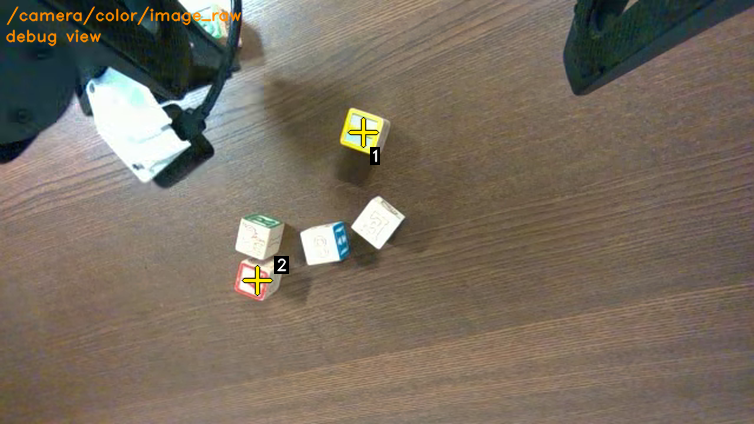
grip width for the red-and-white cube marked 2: 4 cm
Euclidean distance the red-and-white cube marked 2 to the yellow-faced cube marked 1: 17 cm
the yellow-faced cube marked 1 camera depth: 31 cm
